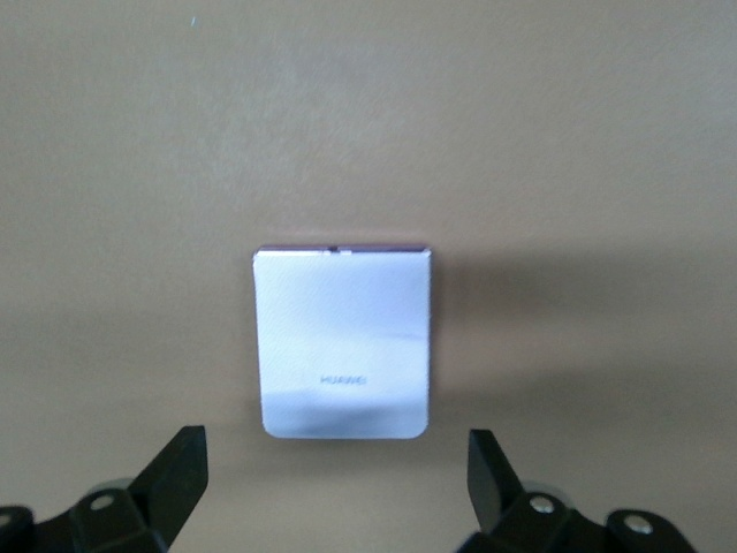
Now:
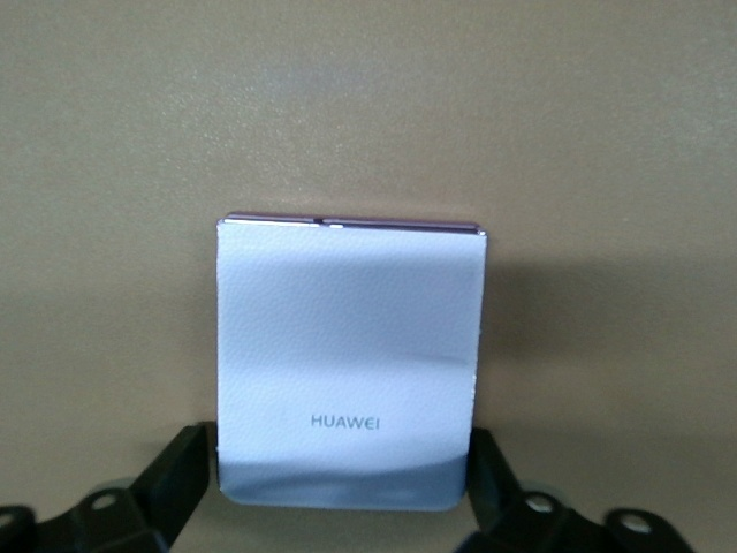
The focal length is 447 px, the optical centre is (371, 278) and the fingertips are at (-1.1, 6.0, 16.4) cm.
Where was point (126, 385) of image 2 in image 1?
[195, 364]
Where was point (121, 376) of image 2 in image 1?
[192, 358]
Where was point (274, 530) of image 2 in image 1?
[303, 456]
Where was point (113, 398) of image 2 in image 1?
[187, 374]
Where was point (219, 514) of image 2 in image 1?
[265, 445]
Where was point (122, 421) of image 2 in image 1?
[194, 389]
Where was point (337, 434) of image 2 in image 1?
[338, 388]
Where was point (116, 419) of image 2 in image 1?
[190, 388]
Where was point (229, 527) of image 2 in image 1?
[273, 454]
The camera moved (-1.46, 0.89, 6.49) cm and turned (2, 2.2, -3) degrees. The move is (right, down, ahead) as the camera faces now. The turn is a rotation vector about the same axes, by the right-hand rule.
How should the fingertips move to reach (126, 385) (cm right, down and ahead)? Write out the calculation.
Same point in image 1: (195, 364)
Lens distortion: small
Corrected for the turn = (195, 364) rotated by (-2, -2.2, 3) degrees = (169, 372)
Parallax in x = 169 - 126 = 43 px
Pixels from centre = 169 - 371 = -202 px
Depth = (focal length · move right - pixels from centre · move ahead) / parallax = (447 · (-1.46) - (-202) · 6.49) / 43 = (-652.62 - (-1310.98)) / 43 = 658.36 / 43 = 15.3 cm
Right of the camera = (x - centre x) · depth / focal length = (126 - 371) · 15.3 / 447 = -8.4 cm
Down from the camera = (y - centre y) · depth / focal length = (385 - 278) · 15.3 / 447 = 3.7 cm
From the fingertips = (right, down, depth) - fingertips = (-8.4, 3.7, 15.3) - (-1.1, 6.0, 16.4) = (-7.3, -2.3, -1.1) cm
Is that point where the fingertips would close? no
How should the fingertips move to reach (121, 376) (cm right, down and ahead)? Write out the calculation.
Same point in image 1: (192, 358)
Lens distortion: small
Corrected for the turn = (192, 358) rotated by (-2, -2.2, 3) degrees = (166, 365)
Parallax in x = 166 - 121 = 45 px
Pixels from centre = 166 - 371 = -205 px
Depth = (focal length · move right - pixels from centre · move ahead) / parallax = (447 · (-1.46) - (-205) · 6.49) / 45 = (-652.62 - (-1330.45)) / 45 = 677.83 / 45 = 15.1 cm
Right of the camera = (x - centre x) · depth / focal length = (121 - 371) · 15.1 / 447 = -8.4 cm
Down from the camera = (y - centre y) · depth / focal length = (376 - 278) · 15.1 / 447 = 3.3 cm
From the fingertips = (right, down, depth) - fingertips = (-8.4, 3.3, 15.1) - (-1.1, 6.0, 16.4) = (-7.3, -2.7, -1.3) cm
Is that point where the fingertips would close? no
